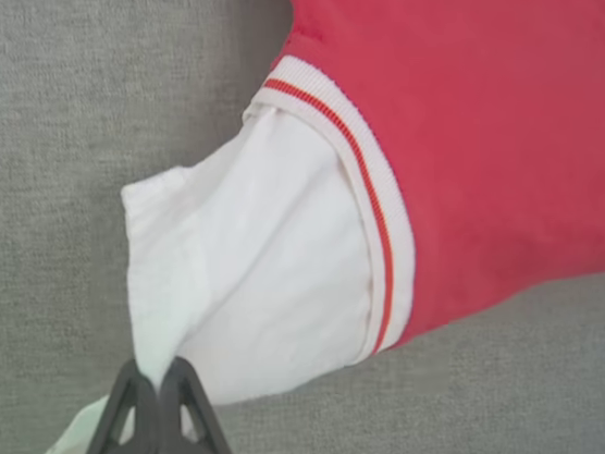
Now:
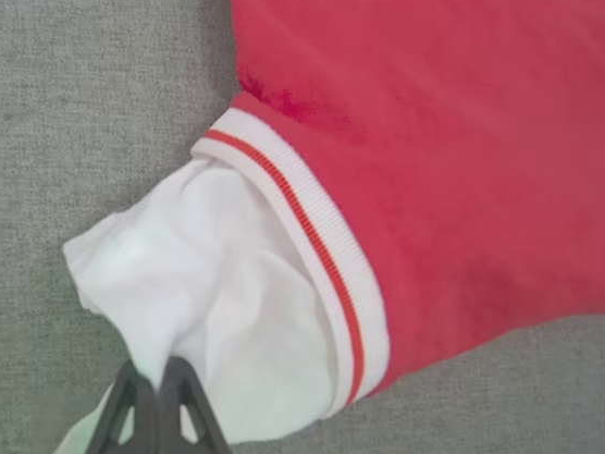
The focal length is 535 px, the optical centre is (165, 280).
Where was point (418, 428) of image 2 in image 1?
[436, 391]
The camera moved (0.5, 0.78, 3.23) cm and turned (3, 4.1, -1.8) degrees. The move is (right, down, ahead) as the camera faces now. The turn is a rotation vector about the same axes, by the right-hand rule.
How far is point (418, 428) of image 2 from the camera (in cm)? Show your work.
Same point in image 1: (436, 391)
Lens distortion: small
Without the rotation = (436, 391) rotated by (-3, -4.1, 1.8) degrees = (389, 424)
Parallax in x = 389 − 418 = -29 px
Pixels from centre = 389 − 165 = 224 px
Depth = (focal length × move right − pixels from centre × move ahead) / parallax = (535 × 0.5 − 224 × 3.23) / (-29) = (267.5 − 723.52) / (-29) = -456.02 / (-29) = 15.7 cm
